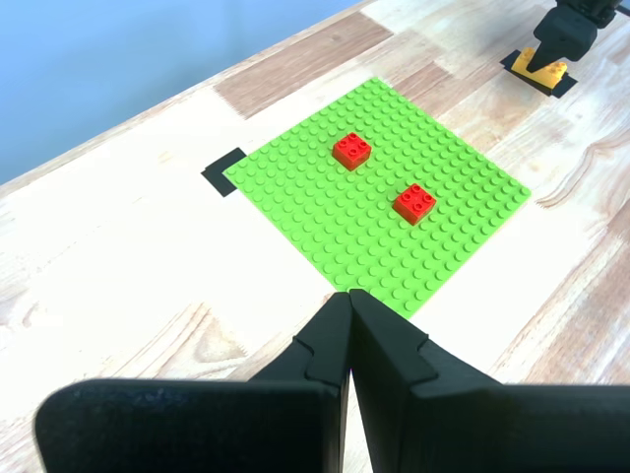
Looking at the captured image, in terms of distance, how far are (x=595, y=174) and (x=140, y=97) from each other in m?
0.63

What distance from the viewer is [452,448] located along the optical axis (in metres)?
0.04

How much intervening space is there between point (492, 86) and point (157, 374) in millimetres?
550

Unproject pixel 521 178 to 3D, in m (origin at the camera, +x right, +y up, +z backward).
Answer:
(0.249, 0.068, -0.457)

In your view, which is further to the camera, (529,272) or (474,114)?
(474,114)

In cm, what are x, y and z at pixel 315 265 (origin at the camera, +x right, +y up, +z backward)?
(0.3, -3.0, -38.8)

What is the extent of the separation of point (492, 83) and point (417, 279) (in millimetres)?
340

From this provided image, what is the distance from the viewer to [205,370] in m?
0.33

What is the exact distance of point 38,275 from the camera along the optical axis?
0.37m

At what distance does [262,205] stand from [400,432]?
369 millimetres

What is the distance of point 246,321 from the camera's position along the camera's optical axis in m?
0.36

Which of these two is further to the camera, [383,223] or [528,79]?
[528,79]

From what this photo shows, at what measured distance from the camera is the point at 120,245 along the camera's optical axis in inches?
15.29

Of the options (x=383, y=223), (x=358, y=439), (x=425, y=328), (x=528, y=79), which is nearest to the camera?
(x=358, y=439)

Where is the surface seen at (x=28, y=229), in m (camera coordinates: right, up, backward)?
(-0.290, 0.007, -0.392)

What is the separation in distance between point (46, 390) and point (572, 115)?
0.67m

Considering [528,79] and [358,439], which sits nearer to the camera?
[358,439]

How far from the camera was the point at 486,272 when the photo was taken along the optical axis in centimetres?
39.3

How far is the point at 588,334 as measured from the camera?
1.200 feet

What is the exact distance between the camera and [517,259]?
40.2 centimetres

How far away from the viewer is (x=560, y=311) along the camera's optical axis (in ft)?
1.23

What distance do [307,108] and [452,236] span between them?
0.24 meters

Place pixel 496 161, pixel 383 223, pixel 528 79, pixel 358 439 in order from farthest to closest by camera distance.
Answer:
pixel 528 79 > pixel 496 161 > pixel 383 223 > pixel 358 439
